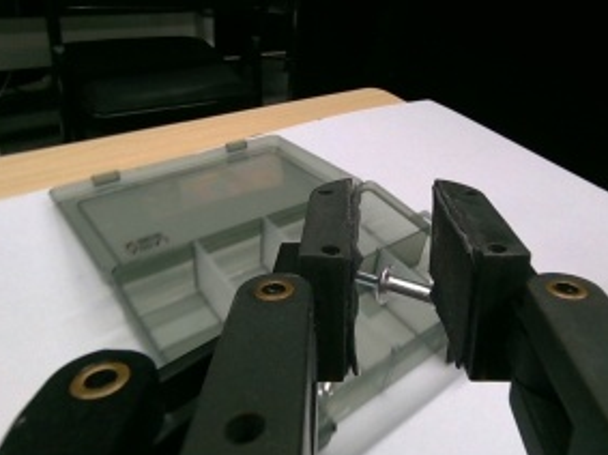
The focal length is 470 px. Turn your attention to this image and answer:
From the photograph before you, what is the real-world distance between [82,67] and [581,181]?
108.9 cm

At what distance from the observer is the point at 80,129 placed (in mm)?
1124

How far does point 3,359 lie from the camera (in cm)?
26.8

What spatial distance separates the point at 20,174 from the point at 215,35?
132.4 centimetres

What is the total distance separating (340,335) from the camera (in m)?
0.083

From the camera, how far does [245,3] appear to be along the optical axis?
1085mm

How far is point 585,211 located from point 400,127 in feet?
0.729

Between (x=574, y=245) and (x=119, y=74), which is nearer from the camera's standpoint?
(x=574, y=245)

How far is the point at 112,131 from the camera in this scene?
1.070 m

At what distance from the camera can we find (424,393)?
0.264 meters

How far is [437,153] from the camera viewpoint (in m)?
0.499

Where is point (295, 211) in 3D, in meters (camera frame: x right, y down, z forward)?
(-0.005, -0.011, 0.332)

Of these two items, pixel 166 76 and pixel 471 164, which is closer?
pixel 471 164

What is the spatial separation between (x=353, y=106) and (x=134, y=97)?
2.068ft

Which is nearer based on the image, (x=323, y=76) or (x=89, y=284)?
(x=89, y=284)

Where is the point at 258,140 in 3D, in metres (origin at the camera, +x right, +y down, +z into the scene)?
(-0.042, -0.084, 0.460)

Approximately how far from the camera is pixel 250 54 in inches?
46.95
